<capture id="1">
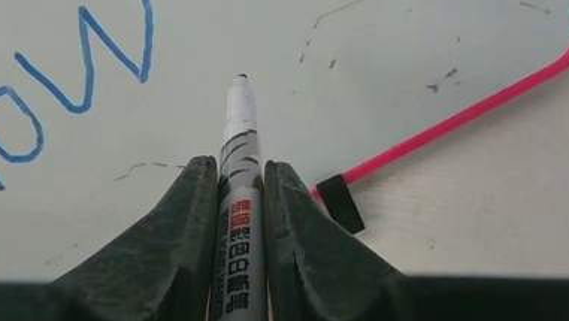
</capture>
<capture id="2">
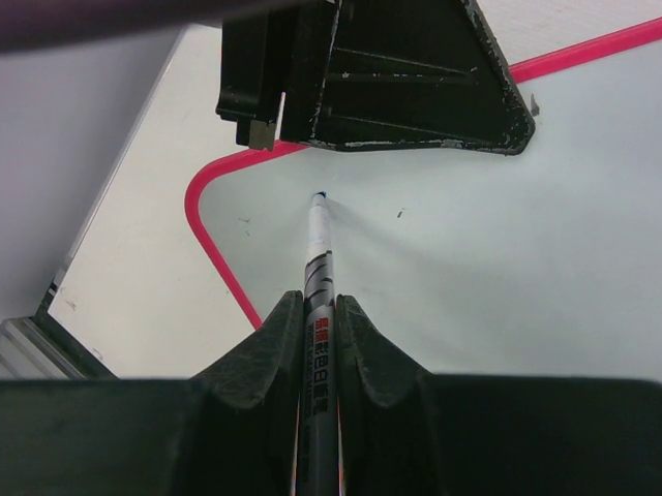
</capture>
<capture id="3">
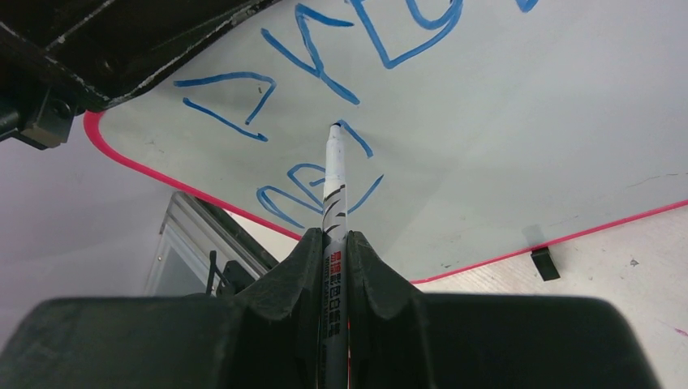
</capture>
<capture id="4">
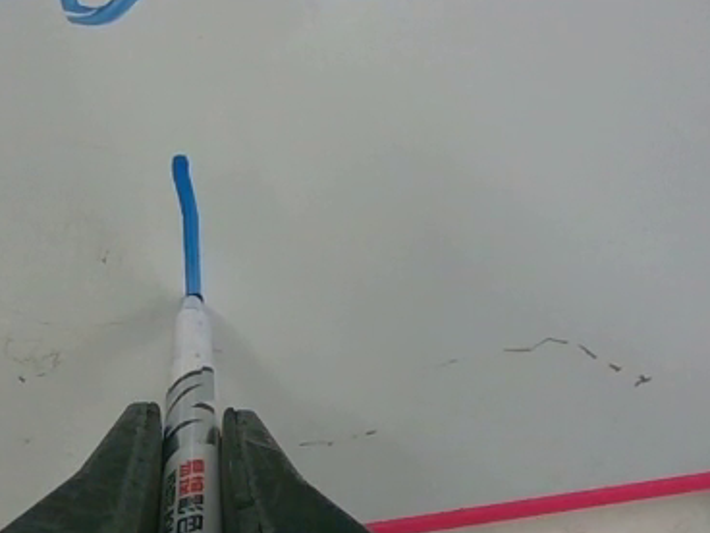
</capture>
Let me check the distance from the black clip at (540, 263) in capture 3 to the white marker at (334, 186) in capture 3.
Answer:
Approx. 0.217 m
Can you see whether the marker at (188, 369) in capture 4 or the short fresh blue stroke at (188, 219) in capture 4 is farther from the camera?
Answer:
The short fresh blue stroke
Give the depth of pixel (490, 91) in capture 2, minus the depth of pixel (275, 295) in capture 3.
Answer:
0.063 m
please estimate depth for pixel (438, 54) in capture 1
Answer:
Approx. 0.282 m
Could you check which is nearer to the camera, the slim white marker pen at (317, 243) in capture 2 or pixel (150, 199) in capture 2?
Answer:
The slim white marker pen at (317, 243) in capture 2
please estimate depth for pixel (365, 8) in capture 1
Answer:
Approx. 0.273 m
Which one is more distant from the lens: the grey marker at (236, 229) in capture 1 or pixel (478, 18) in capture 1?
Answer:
Pixel (478, 18) in capture 1
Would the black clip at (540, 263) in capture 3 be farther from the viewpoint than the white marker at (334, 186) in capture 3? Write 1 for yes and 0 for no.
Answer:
1
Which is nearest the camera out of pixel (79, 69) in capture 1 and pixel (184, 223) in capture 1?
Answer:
Pixel (184, 223) in capture 1
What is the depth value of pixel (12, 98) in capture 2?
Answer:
Approx. 0.424 m
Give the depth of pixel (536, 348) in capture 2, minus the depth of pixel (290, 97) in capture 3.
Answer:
0.081 m
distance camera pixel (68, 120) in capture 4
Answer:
Approx. 0.161 m
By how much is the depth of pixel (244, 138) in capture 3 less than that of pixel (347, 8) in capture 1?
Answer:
0.102 m
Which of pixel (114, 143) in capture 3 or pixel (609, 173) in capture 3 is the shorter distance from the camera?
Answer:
Pixel (114, 143) in capture 3
